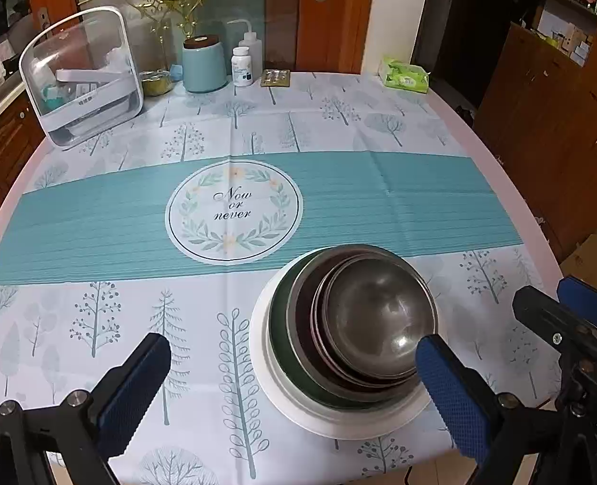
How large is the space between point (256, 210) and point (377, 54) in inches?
25.27

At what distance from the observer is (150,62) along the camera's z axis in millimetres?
653

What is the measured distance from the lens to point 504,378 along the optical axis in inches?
11.08

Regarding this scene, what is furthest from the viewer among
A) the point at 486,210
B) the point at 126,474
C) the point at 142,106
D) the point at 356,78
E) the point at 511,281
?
the point at 356,78

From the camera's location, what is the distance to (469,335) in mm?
318

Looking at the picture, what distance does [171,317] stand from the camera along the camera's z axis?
1.027 feet

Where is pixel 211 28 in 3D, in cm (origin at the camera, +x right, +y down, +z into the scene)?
(-22.5, -57.5, 60.6)

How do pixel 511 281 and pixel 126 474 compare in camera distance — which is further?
pixel 511 281

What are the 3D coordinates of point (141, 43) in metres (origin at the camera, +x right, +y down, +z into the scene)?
(-0.437, -0.572, 0.599)

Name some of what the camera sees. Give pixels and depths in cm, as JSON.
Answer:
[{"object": "white plate", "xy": [272, 388], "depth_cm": 26.1}, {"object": "table", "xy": [459, 200], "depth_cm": 45.7}, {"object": "green plate", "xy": [280, 350], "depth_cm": 26.5}]

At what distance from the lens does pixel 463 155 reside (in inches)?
21.36

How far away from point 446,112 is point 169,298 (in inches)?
29.95

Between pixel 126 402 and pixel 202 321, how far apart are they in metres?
0.253

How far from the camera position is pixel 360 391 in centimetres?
22.3

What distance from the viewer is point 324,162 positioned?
0.483 metres

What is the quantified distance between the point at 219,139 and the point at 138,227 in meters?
0.229

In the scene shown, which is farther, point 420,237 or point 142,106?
point 142,106

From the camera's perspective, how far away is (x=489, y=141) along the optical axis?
70.63 inches
